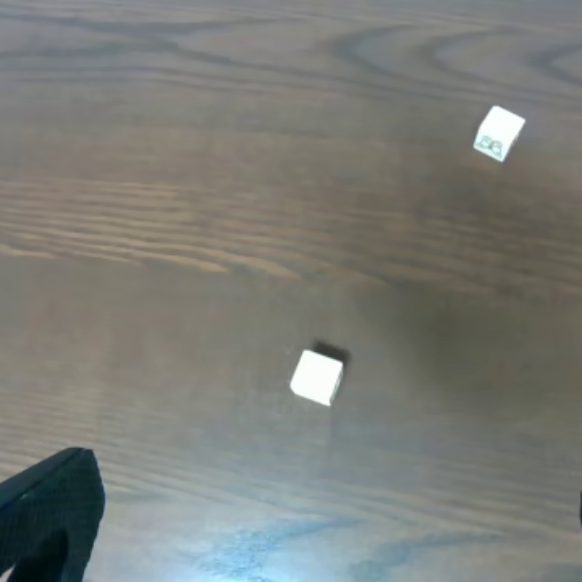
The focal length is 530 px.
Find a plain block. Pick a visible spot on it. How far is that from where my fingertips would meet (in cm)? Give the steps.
Where the fingertips would meet: pixel (332, 477), depth ≈ 9.5 cm
Plain block: pixel (320, 371), depth ≈ 38.4 cm
Ahead = object depth - fingertip depth = 38.4 - 9.5 = 28.9 cm
Right of the fingertips ≈ -1.1 cm
Down from the fingertips ≈ 2.4 cm
Distance = √(ahead² + right² + down²) = √(28.9² + (-1.1)² + 2.4²) = 29.0 cm
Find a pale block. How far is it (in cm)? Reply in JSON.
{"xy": [503, 123], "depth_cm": 45.1}
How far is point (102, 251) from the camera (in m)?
0.460
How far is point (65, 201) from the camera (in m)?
0.480
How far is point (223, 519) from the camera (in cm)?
38.0
